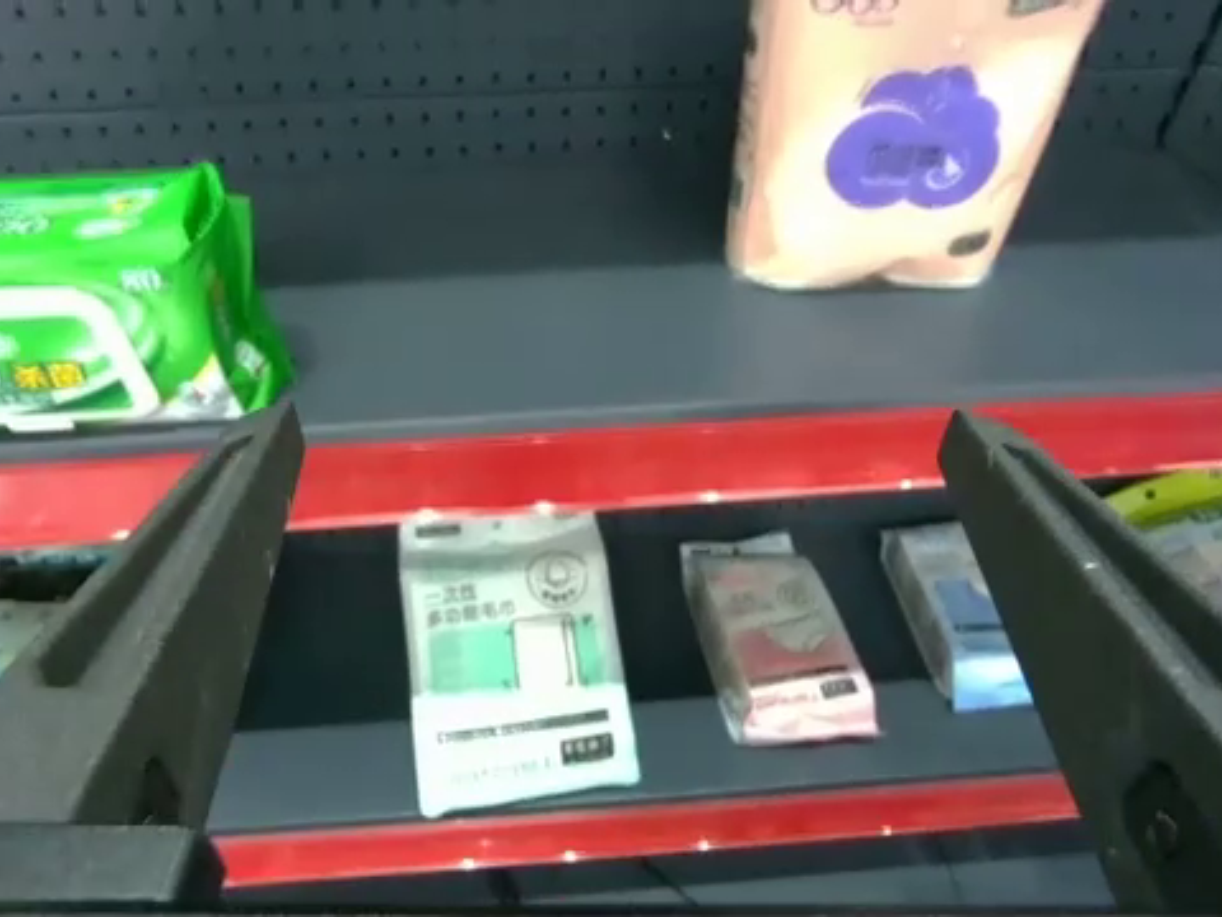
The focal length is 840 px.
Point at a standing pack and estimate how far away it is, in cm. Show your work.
Position in the image: (910, 141)
Opposite edges: (737, 143), (1045, 143)
Apparent size = 1045 - 737 = 308 px
True size: about 15.0 cm
Distance from the camera = focal length * true size / apparent size = 840 * 15.0 / 308 = 40.9 cm
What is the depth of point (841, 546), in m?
0.852
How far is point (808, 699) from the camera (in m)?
0.692
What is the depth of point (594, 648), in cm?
69.6
